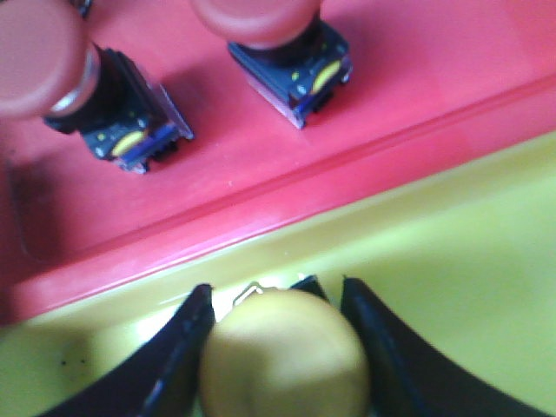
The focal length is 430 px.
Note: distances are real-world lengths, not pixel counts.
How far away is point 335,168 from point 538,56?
0.306 ft

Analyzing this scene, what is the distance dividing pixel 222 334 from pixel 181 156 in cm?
11.3

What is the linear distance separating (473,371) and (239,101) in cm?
14.0

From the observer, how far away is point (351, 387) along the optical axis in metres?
0.085

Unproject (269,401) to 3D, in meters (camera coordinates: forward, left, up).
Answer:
(0.086, 0.001, -0.040)

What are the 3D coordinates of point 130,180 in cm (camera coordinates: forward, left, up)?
(19.1, 6.4, 0.8)

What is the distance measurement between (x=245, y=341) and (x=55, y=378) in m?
0.135

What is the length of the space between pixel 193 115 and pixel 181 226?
5.9 cm

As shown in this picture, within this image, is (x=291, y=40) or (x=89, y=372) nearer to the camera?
(x=291, y=40)

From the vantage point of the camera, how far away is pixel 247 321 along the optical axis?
0.295ft

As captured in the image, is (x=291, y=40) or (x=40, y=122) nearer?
(x=291, y=40)

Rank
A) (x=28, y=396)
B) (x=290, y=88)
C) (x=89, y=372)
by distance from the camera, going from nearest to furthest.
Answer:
1. (x=290, y=88)
2. (x=28, y=396)
3. (x=89, y=372)

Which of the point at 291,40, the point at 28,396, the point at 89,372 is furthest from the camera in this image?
the point at 89,372

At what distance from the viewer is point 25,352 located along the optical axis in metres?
0.165

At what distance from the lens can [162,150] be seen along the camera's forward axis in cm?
18.0

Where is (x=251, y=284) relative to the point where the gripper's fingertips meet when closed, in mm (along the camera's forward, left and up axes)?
(59, 13, -3)

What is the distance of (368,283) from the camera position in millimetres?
168

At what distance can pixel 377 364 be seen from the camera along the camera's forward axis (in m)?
0.081

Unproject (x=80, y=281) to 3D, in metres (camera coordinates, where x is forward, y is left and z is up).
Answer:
(0.158, 0.071, -0.030)

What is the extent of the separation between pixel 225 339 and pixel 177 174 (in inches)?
4.35

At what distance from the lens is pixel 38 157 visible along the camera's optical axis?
0.663 ft

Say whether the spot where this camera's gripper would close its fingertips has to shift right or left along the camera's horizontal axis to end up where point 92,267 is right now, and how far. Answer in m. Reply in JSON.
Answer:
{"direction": "left", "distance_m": 0.070}

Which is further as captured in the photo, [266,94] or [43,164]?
[43,164]

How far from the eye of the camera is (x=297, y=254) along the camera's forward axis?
168mm

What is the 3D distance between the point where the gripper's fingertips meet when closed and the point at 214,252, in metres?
0.044

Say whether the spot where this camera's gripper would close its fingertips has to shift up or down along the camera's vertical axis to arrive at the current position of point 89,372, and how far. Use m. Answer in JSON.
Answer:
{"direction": "down", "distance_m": 0.042}

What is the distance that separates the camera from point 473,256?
0.163 metres
